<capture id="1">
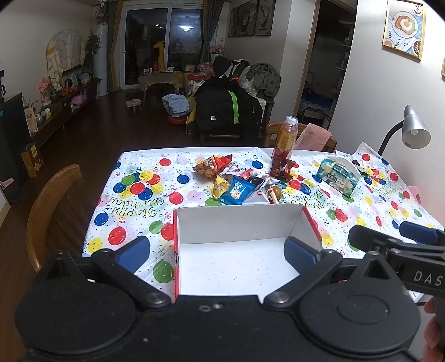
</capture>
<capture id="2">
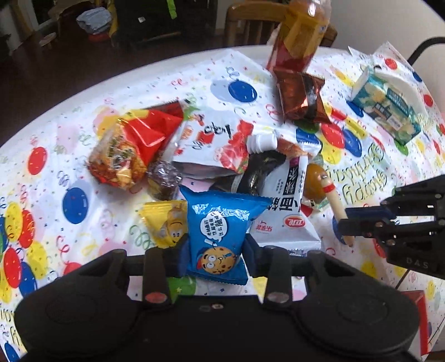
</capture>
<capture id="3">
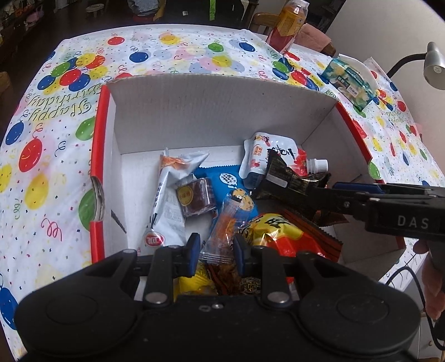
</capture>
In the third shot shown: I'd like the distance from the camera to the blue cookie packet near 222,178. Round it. Maybe 22 cm.
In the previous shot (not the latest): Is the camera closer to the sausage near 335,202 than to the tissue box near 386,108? Yes.
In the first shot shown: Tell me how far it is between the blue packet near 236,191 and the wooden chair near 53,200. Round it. They're about 57 cm apart.
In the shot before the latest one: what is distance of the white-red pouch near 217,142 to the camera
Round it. The camera is 20 cm from the white-red pouch near 217,142.
